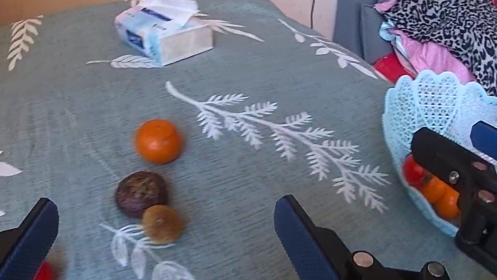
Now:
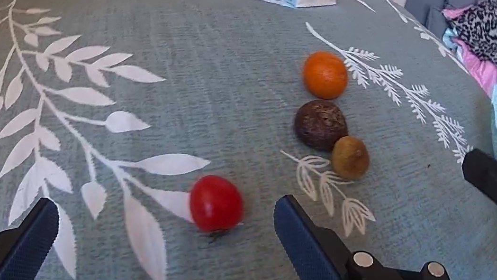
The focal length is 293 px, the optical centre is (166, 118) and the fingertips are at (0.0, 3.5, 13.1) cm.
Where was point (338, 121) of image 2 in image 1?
[149, 191]
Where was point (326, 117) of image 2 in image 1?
[135, 190]
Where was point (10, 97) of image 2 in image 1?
out of view
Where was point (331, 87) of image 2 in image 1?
[156, 155]
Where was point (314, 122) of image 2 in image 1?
[125, 196]
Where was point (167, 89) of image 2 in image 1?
[21, 180]
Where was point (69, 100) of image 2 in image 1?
out of view
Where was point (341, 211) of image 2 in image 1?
[152, 274]
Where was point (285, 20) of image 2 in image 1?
[144, 85]
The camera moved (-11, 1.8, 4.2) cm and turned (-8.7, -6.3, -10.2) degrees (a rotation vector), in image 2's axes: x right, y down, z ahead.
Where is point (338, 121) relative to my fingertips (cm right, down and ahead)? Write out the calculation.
Same point in image 1: (149, 191)
Lens distortion: too large to triangulate
Estimated depth ≈ 17.0 cm
Right of the camera ≈ 11.5 cm
Down from the camera ≈ 0.2 cm
Offset = (right, down, depth) - fingertips = (11.5, 0.2, 17.0) - (0.0, 3.5, 13.1) = (11.5, -3.3, 3.9) cm
Between the fingers? no
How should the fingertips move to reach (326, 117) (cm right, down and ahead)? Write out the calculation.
Same point in image 1: (135, 190)
Lens distortion: too large to triangulate
Estimated depth ≈ 17.2 cm
Right of the camera ≈ 10.6 cm
Down from the camera ≈ -0.1 cm
Offset = (right, down, depth) - fingertips = (10.6, -0.1, 17.2) - (0.0, 3.5, 13.1) = (10.6, -3.6, 4.1) cm
Between the fingers? no
